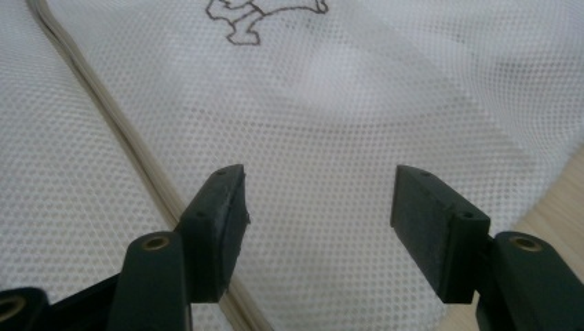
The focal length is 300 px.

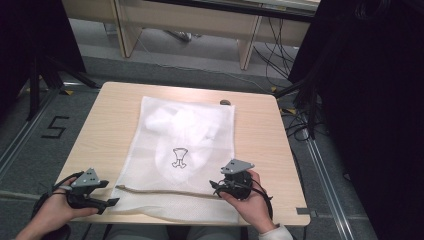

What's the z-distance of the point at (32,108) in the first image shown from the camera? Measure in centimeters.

18.3

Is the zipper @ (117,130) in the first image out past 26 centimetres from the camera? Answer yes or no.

No

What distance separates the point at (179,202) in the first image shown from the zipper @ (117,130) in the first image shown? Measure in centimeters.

6.4

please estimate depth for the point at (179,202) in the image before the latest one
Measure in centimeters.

16.7

